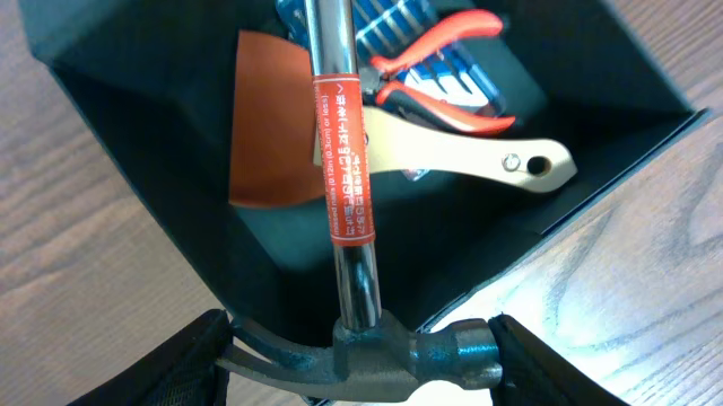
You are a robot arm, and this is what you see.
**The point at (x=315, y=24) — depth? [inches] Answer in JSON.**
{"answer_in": 2.9}

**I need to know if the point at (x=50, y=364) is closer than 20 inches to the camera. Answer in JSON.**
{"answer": true}

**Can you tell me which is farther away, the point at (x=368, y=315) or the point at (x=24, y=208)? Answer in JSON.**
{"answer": "point at (x=24, y=208)"}

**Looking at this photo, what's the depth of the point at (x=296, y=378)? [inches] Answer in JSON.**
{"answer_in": 3.5}

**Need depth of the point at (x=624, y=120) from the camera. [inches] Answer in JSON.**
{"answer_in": 6.9}

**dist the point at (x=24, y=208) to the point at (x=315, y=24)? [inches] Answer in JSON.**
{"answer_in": 10.3}

